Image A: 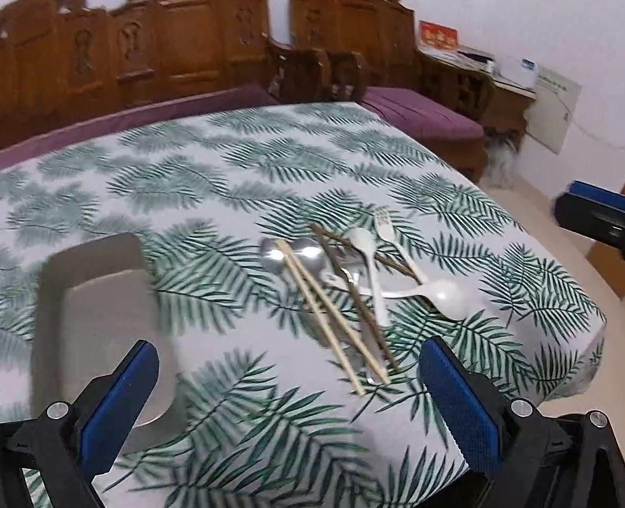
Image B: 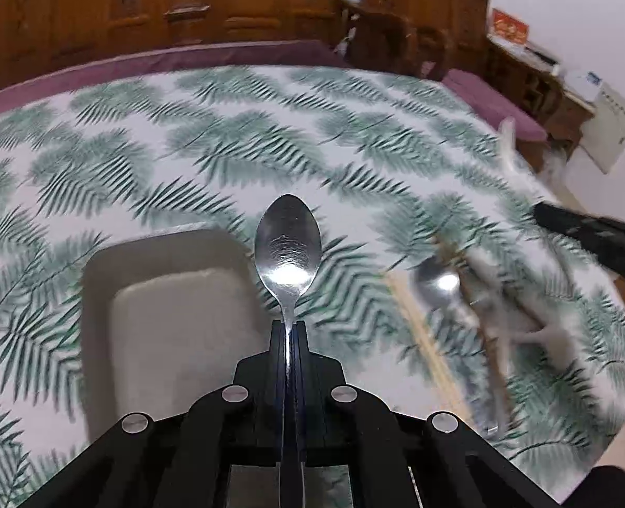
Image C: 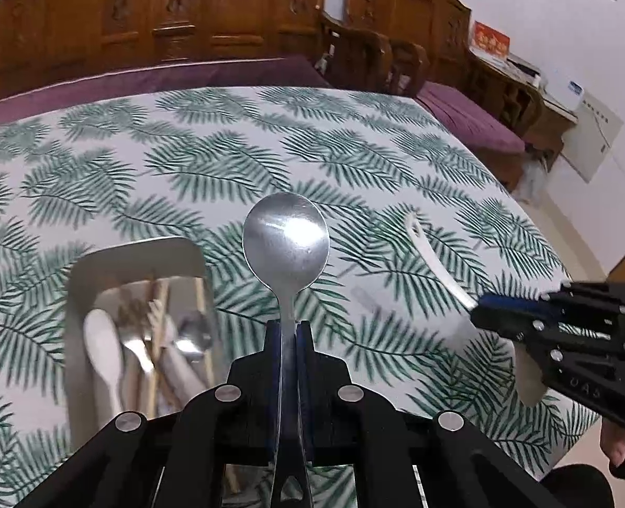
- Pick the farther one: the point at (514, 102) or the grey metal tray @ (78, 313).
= point at (514, 102)
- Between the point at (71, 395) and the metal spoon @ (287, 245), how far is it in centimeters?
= 18.3
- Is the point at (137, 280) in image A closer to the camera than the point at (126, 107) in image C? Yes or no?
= yes
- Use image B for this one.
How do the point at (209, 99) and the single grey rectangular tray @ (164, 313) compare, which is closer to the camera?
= single grey rectangular tray @ (164, 313)
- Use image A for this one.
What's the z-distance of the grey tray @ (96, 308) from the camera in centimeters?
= 28.0
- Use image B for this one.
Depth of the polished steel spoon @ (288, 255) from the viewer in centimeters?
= 13.6
